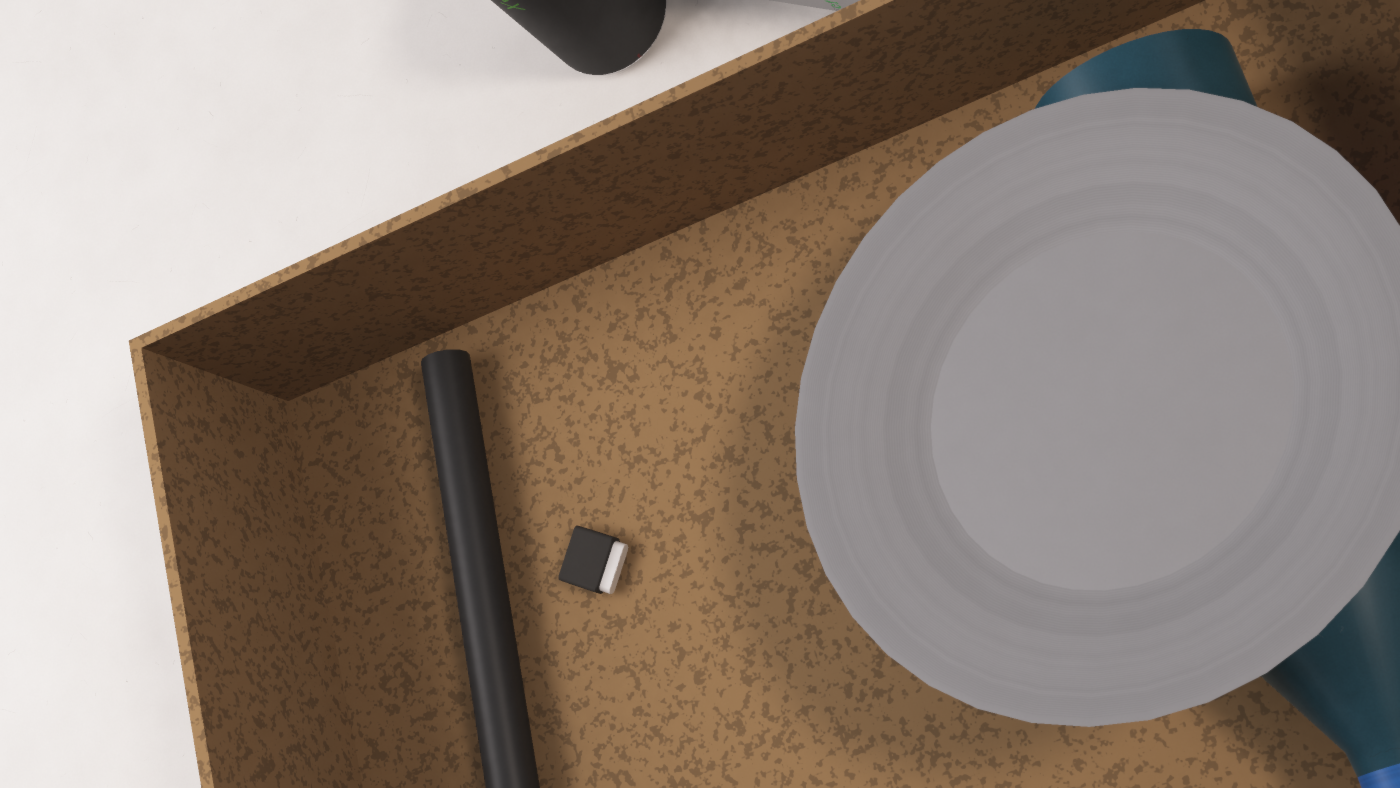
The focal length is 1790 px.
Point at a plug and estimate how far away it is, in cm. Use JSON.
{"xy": [593, 560], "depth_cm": 85.0}
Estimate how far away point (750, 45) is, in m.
0.893
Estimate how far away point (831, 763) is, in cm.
79.2
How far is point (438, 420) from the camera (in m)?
0.883
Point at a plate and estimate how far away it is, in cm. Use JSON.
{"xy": [1109, 407], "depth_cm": 68.2}
